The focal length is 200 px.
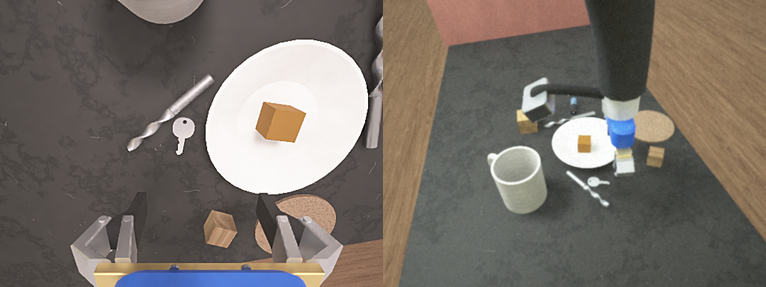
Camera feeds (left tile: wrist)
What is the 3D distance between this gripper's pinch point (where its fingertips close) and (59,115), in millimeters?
150

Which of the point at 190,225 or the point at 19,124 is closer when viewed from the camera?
the point at 19,124

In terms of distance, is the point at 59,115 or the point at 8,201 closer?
the point at 59,115

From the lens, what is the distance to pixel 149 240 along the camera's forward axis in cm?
25.5

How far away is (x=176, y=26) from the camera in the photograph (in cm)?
15.7

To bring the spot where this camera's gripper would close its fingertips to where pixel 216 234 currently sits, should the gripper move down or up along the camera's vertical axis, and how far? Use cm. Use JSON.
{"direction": "down", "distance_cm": 5.4}

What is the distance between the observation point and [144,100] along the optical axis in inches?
7.09

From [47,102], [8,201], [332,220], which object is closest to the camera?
[47,102]

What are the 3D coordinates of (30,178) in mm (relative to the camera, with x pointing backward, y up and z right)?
(-208, -37, -168)

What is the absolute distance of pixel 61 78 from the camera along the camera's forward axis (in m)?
0.169

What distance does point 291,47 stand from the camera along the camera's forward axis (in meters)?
0.149

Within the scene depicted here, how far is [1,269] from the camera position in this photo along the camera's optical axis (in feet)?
0.863

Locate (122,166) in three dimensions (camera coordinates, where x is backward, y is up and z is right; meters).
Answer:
(-0.208, -0.025, -0.072)

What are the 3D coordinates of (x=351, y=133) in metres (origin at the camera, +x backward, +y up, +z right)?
(-0.184, 0.009, 0.147)

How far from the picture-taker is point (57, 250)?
0.254 meters

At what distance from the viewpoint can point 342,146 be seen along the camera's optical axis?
0.190m

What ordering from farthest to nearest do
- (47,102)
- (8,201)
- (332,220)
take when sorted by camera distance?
1. (332,220)
2. (8,201)
3. (47,102)

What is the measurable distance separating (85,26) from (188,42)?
3.17 inches

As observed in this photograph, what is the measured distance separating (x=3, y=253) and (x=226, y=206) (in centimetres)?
28.6

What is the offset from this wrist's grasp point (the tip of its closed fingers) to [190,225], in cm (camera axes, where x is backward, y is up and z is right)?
(-9.2, -5.7, -0.9)

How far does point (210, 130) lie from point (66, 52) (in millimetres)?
134

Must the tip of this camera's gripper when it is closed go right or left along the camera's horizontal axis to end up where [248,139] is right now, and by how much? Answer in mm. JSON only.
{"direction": "right", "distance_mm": 48}

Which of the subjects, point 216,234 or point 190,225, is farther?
point 190,225

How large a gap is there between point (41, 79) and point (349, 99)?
26.4cm

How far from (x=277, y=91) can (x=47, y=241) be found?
0.312 meters

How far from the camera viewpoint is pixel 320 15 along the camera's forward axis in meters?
0.159
